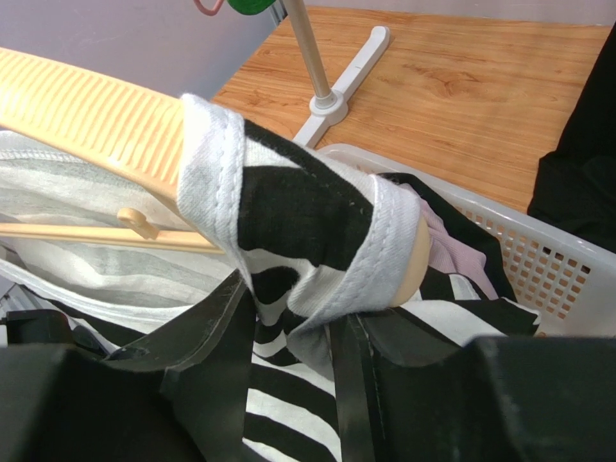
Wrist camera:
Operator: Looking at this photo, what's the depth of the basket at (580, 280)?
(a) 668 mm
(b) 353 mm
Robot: b
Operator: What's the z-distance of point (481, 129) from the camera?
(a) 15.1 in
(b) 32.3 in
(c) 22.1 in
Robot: c
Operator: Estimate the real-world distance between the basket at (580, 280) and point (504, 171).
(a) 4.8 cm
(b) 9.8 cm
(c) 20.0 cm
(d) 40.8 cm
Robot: c
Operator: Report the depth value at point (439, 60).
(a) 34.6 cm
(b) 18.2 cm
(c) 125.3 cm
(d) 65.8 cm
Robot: d
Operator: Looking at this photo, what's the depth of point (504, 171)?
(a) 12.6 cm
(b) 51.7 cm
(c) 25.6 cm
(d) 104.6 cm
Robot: b
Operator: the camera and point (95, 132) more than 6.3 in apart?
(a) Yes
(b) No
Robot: b
